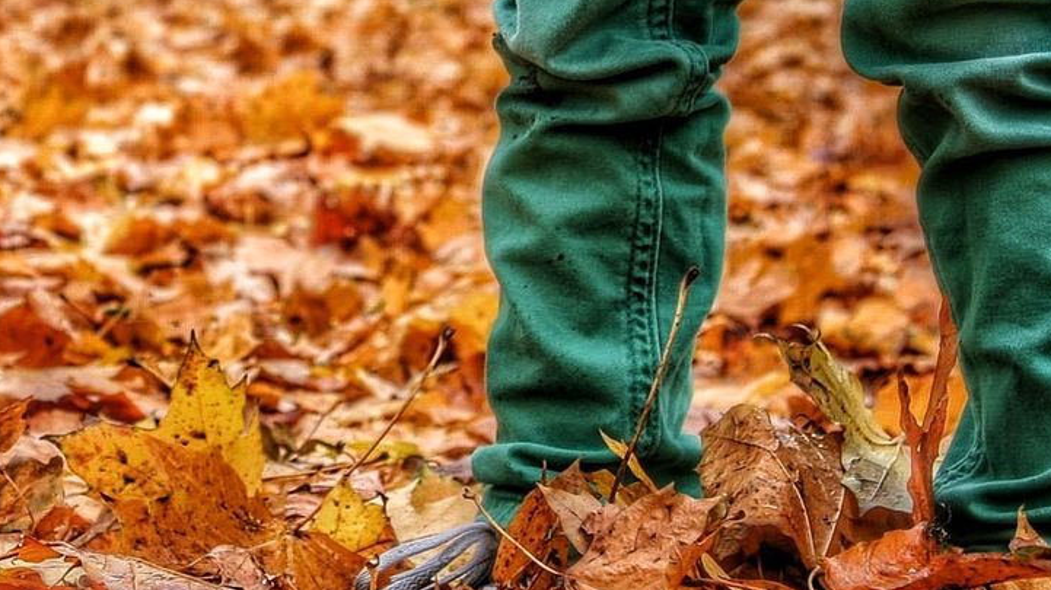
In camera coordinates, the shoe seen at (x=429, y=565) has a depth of 163 centimetres.
